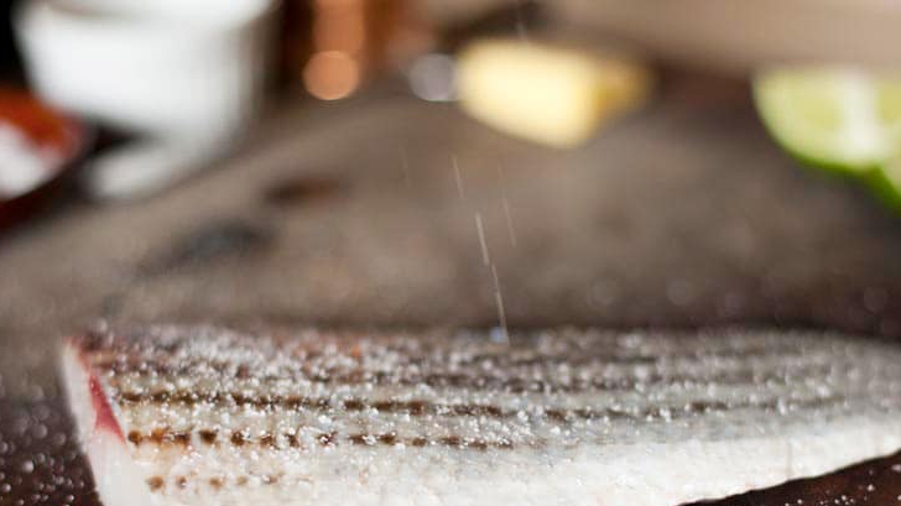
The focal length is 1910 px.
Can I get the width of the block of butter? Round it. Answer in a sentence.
A gripper closing on the block of butter needs an opening of about 3cm.
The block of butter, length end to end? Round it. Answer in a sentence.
The maximum extent of the block of butter is roughly 7cm.
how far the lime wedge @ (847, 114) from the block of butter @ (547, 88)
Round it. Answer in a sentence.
The distance from the lime wedge @ (847, 114) to the block of butter @ (547, 88) is 11cm.
